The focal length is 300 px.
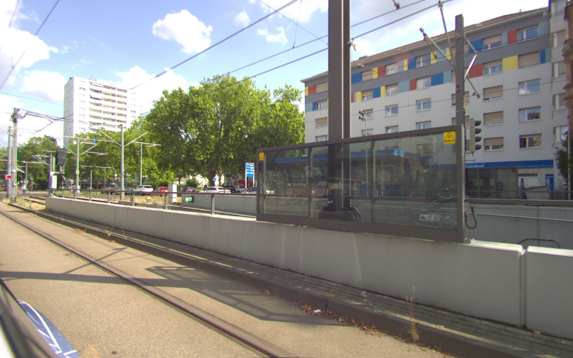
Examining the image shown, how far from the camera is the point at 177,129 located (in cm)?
5002

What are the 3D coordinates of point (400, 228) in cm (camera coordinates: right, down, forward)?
(447, 184, 1124)

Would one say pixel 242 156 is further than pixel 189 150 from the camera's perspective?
Yes

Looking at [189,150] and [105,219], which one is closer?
[105,219]

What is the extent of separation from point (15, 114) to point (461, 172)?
31.7 metres

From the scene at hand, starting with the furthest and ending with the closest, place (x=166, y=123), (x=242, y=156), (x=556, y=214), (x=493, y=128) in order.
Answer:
1. (x=242, y=156)
2. (x=166, y=123)
3. (x=493, y=128)
4. (x=556, y=214)

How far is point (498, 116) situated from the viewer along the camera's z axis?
33.1 meters

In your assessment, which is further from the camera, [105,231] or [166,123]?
[166,123]

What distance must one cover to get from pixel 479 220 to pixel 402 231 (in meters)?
8.79

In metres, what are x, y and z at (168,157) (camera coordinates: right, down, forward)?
(-17.87, -3.12, 46.99)

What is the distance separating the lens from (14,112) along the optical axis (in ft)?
78.8

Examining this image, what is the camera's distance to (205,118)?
155ft

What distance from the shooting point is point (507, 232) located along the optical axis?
360 inches

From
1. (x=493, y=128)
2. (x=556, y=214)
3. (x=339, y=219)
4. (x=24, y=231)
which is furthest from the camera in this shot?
(x=493, y=128)

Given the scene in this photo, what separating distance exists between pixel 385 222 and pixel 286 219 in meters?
4.95

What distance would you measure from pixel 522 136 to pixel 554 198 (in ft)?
123

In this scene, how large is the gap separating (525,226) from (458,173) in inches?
322

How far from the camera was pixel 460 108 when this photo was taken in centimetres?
1000

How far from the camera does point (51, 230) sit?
10.1m

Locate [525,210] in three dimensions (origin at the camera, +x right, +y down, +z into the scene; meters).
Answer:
(7.21, 0.94, 8.83)

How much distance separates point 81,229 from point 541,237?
46.1ft

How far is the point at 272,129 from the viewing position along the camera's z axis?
178 feet

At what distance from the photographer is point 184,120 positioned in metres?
48.5
